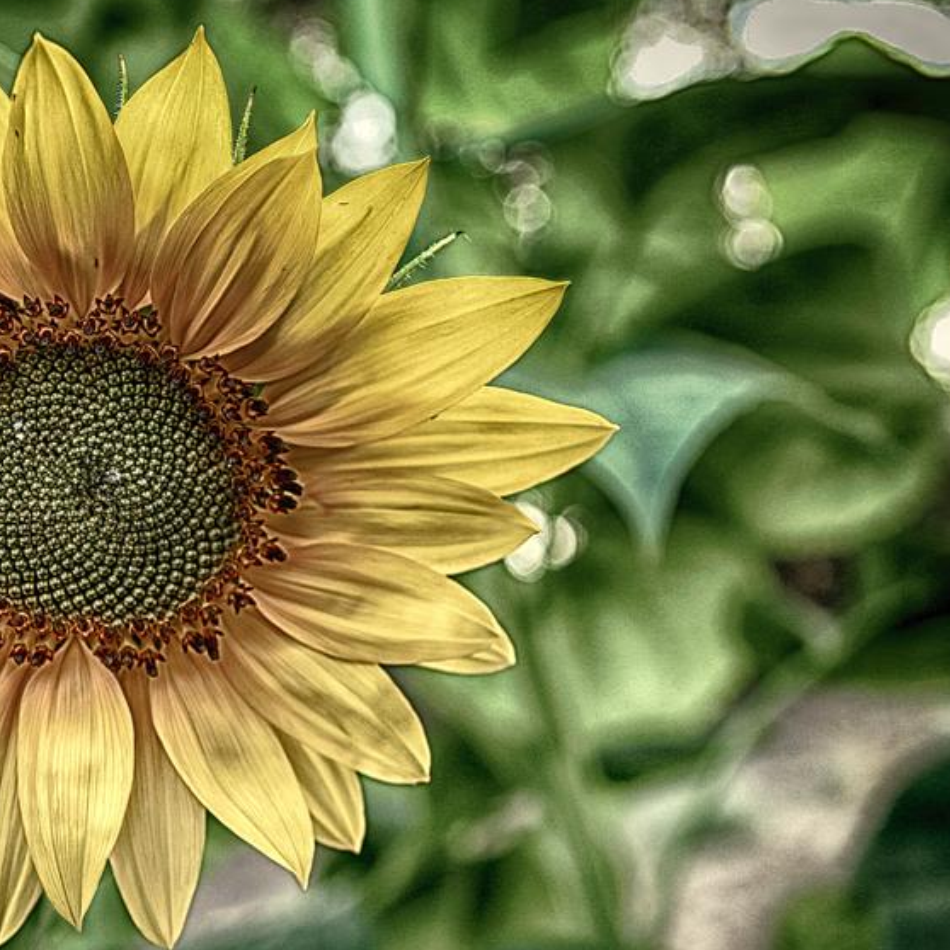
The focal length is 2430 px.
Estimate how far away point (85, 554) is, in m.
0.385
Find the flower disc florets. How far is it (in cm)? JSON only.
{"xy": [77, 486], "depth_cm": 38.4}
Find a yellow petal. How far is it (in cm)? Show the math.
Location: (477, 443)
Opposite edges: (290, 460), (613, 429)
Apparent size = √((613 − 290)² + (460 − 429)²) = 324 px
Actual size ≈ 4.8 cm
Depth = focal length × actual size / apparent size = 2430 × 4.8 / 324 = 36.0 cm
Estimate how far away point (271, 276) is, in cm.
34.8
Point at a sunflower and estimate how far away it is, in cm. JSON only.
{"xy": [63, 480], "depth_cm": 38.4}
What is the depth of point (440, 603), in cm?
36.0
